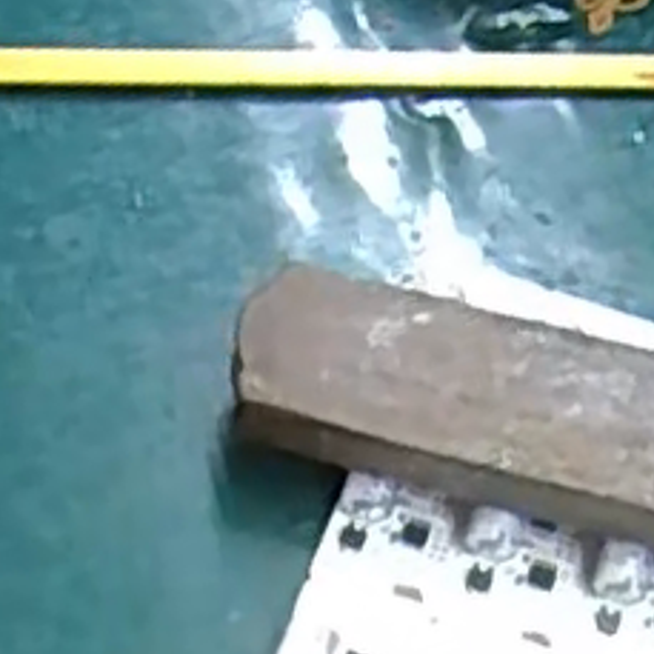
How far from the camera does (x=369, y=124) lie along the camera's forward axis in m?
0.374

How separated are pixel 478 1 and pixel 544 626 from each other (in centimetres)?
16.2

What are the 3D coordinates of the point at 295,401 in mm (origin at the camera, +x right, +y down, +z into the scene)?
(-6, 14, 305)

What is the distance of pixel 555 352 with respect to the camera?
0.312 metres

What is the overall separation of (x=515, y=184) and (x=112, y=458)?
0.111 m

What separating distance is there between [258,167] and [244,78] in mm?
27

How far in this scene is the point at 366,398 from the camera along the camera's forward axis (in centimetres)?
30.5

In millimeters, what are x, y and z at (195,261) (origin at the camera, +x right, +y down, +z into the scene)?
(-29, -14, 354)

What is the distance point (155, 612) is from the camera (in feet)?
1.000

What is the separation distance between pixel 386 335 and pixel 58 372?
7.1 centimetres

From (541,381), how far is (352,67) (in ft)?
0.356

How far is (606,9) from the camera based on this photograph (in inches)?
15.52

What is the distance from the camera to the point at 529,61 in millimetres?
382

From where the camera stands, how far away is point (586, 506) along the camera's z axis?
0.991 feet

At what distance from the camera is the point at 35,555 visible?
0.315m

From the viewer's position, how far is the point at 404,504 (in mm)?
319

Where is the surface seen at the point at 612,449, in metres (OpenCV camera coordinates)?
(0.053, 0.023, 0.301)

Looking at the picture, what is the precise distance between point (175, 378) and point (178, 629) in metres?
0.057
